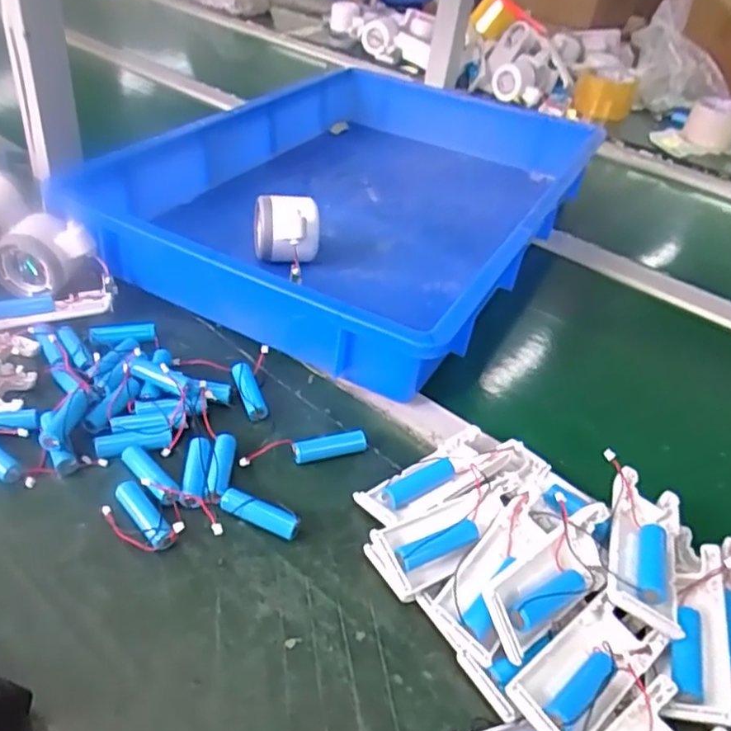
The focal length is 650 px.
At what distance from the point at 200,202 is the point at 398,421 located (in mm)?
357

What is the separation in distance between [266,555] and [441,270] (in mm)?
343

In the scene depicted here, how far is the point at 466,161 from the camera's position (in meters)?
0.834

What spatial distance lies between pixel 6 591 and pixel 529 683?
0.273m

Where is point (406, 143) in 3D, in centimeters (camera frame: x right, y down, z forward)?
(5.2, -28.9, 86.7)

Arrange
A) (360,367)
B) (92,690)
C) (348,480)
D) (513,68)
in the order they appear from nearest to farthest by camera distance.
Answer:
(92,690), (348,480), (360,367), (513,68)

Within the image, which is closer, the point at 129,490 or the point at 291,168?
the point at 129,490

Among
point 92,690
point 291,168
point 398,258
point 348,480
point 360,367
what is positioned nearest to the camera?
point 92,690

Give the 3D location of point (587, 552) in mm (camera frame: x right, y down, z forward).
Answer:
(124, 105, 370)

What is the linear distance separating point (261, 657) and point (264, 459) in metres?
0.135

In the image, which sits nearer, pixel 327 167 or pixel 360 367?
pixel 360 367

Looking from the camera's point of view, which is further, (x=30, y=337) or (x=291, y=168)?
(x=291, y=168)

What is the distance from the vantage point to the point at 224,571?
36.0 centimetres

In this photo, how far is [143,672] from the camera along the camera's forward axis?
1.018 ft

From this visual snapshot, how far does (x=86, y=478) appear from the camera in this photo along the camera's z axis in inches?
15.61

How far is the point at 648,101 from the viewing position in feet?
3.722

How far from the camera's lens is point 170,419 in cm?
42.5

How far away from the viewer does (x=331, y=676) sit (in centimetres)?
32.4

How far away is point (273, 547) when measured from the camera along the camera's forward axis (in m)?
0.376

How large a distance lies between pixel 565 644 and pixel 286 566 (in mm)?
154

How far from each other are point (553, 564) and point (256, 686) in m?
0.170

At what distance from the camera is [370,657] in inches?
13.21

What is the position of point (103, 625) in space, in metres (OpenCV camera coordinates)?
(-0.137, 0.136, 0.325)
